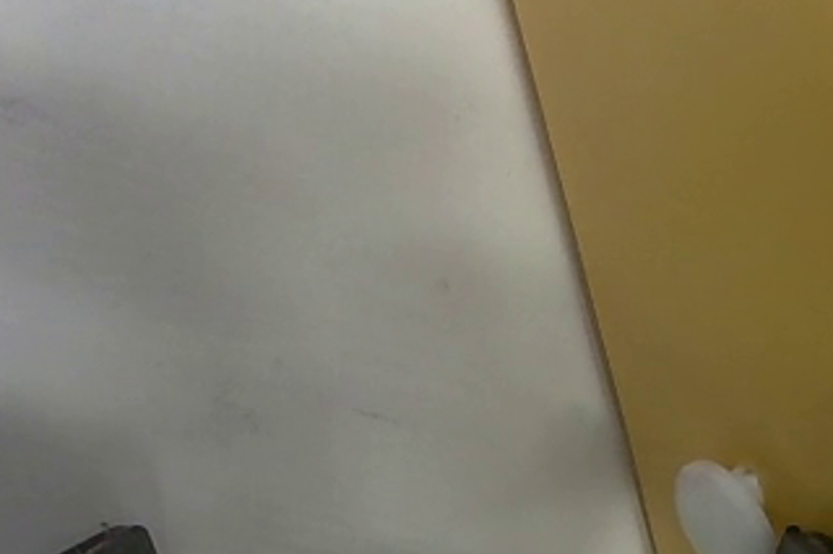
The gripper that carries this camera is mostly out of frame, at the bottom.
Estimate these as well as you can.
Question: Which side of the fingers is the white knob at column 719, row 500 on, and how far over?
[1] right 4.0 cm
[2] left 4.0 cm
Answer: 1

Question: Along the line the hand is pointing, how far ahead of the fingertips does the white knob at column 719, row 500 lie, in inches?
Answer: 0.3 in

